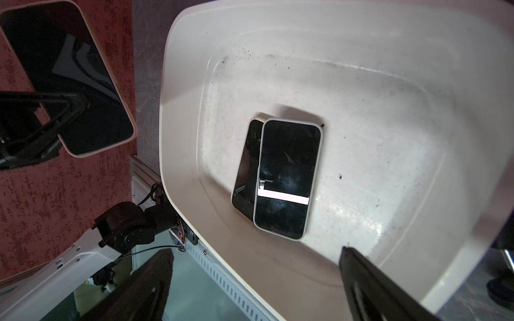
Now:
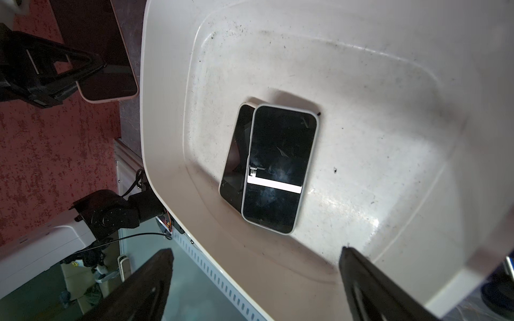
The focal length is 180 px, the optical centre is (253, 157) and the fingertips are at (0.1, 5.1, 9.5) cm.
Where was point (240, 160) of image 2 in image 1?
[250, 170]
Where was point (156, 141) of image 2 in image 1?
[172, 156]
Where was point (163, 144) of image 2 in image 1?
[179, 158]
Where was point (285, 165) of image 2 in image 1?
[293, 173]
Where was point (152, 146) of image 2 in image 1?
[169, 161]
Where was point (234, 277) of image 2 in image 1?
[247, 281]
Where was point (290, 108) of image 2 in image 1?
[295, 121]
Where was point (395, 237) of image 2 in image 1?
[400, 237]
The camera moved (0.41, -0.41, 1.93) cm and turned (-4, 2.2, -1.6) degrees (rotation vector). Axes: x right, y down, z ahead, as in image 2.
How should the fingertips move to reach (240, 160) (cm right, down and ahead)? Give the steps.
Match in image 1: (250, 170)
Lens distortion: small
Without the rotation = (250, 170) rotated by (4, -2.2, 1.6) degrees = (243, 157)
Shift in x = 243 - 240 = 3 px, too small to triangulate
Estimated depth: about 25.9 cm
Right of the camera = (x - centre x) * depth / focal length = (240 - 253) * 25.9 / 180 = -1.9 cm
Down from the camera = (y - centre y) * depth / focal length = (160 - 157) * 25.9 / 180 = 0.4 cm
From the fingertips = (right, down, depth) - fingertips = (-1.9, 0.4, 25.9) - (0.1, 5.1, 9.5) = (-2.0, -4.7, 16.4) cm
Is that point where the fingertips would close? no
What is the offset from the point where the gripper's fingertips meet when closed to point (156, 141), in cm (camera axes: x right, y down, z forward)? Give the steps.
Match in image 1: (172, 156)
Lens distortion: small
Without the rotation = (172, 156) rotated by (4, -2.2, 1.6) degrees = (163, 141)
Shift in x = 163 - 156 = 7 px, too small to triangulate
Estimated depth: about 29.4 cm
Right of the camera: about -15.9 cm
Down from the camera: about -2.3 cm
From the fingertips = (right, down, depth) - fingertips = (-15.9, -2.3, 29.4) - (0.1, 5.1, 9.5) = (-16.0, -7.4, 19.9) cm
Is that point where the fingertips would close? no
